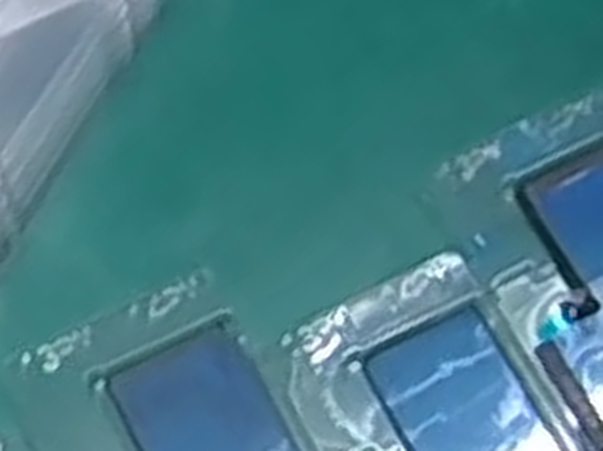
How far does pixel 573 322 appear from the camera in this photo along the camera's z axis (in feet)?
1.487

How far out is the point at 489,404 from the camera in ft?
1.433

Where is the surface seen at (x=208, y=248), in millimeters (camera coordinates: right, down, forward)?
(-30, 7, 455)

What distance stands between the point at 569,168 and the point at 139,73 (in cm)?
14.9

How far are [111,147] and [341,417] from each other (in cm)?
12.1

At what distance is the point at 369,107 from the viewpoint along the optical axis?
1.591ft

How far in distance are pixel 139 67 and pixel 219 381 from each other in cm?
12.0

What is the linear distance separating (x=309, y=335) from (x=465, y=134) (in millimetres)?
92

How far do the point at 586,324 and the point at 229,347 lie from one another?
0.381ft

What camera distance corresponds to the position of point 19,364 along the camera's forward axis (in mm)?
426

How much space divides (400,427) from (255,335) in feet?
0.175

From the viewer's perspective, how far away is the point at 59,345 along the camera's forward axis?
0.430 metres

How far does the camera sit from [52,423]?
42.5cm

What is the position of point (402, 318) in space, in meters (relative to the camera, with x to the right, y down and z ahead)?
(0.032, 0.030, 0.445)

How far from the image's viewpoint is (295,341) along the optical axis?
0.439m

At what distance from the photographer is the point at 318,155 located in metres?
0.477

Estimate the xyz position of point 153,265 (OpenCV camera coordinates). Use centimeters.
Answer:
(-4.7, 1.3, 44.9)

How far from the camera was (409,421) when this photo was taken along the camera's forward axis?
1.424ft

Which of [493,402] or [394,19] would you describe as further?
[394,19]

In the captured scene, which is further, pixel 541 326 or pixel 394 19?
pixel 394 19
